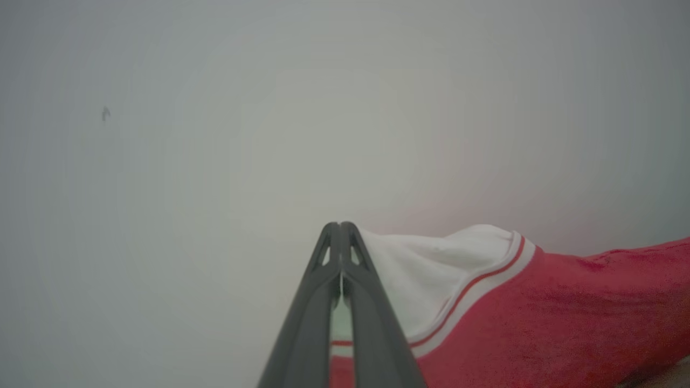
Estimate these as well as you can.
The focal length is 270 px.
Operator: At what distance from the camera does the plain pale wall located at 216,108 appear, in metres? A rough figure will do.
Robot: Estimated at 0.22 m.
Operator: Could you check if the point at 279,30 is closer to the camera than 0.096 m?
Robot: nope
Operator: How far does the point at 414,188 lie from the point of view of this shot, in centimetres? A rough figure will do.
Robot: Around 24 cm.
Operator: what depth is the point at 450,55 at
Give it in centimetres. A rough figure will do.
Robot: Its depth is about 23 cm.
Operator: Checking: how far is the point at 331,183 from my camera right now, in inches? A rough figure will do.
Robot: Roughly 9 in from the viewpoint.
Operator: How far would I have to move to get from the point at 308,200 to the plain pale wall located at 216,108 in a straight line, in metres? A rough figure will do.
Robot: It's about 0.11 m.
